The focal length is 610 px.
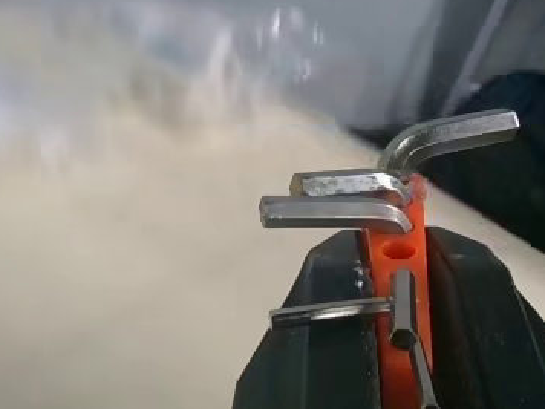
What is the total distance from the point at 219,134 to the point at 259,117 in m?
0.084

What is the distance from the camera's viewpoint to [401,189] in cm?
8.7

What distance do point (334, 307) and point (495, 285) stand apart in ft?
0.069

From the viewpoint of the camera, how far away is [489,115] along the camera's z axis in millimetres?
96

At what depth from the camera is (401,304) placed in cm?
7.1

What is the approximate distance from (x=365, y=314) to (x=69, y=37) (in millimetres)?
571

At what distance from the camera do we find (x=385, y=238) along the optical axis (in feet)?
0.272

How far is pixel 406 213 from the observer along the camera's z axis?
0.085 metres

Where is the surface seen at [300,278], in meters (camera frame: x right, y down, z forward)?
(0.004, 0.010, 0.078)

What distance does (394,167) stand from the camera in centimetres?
9.2

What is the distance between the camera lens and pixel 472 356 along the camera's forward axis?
64 mm

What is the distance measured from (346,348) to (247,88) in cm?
61.1

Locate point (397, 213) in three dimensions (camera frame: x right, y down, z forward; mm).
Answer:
(18, 1, 83)

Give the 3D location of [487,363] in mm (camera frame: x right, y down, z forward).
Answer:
(23, 17, 62)

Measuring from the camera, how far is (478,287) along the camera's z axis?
7.3 cm

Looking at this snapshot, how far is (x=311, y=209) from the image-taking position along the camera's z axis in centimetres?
8.3
